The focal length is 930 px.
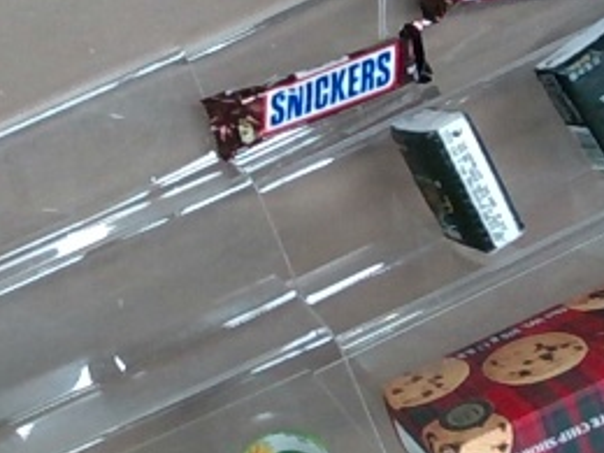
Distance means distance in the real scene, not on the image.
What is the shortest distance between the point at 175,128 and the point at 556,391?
10.61 inches

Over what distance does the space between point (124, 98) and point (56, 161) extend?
0.056 m

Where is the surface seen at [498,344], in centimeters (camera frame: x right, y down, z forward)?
(10.2, 6.3, 51.4)

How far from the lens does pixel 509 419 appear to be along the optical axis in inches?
16.09

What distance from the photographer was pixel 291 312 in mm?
512

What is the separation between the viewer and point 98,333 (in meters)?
0.572

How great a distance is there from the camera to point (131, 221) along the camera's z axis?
0.561 meters

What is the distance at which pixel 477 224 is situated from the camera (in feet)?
1.592

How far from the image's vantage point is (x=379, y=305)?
0.601 meters

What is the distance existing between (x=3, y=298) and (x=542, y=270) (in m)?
0.331

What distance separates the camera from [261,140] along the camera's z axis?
53.0 centimetres

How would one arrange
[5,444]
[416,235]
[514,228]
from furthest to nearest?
[416,235] → [5,444] → [514,228]

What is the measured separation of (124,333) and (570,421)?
0.278 meters

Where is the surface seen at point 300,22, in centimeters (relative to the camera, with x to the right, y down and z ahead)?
(-0.1, -12.6, 57.1)

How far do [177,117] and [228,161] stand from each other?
42 millimetres

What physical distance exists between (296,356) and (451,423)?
0.096 metres

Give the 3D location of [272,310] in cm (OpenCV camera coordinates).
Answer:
(-1.7, 4.7, 51.9)

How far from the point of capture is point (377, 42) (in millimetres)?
561

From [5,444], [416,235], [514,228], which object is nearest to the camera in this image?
[514,228]

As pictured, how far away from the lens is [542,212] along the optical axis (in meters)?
0.610

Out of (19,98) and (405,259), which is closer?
(19,98)

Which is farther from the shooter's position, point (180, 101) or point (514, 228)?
point (180, 101)
